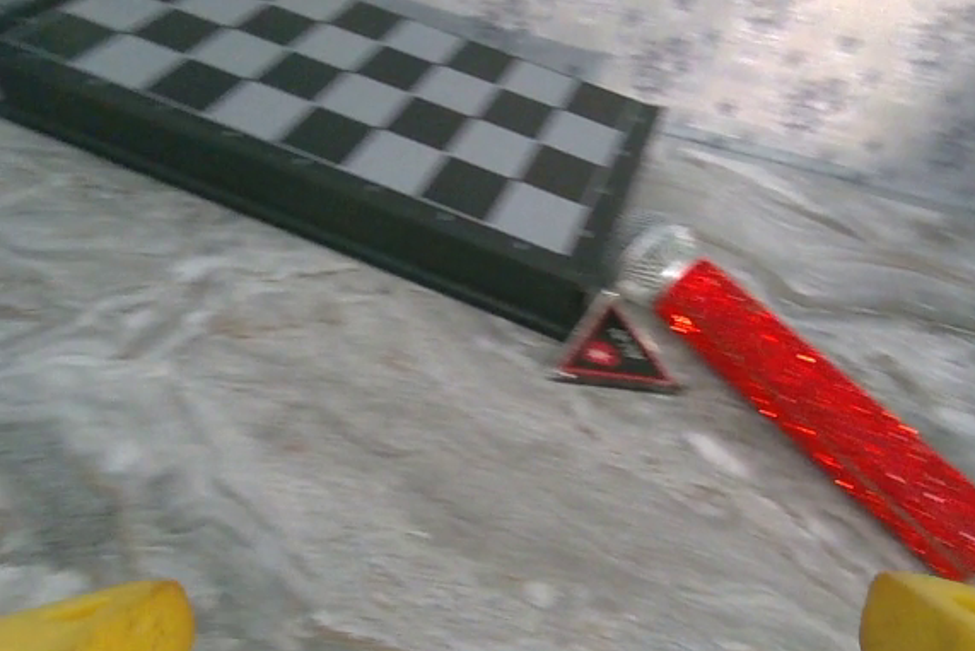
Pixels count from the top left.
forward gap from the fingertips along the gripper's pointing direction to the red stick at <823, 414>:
19.7 cm
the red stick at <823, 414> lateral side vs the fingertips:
right
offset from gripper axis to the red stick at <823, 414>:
13.8 cm to the right, 8.1 cm down
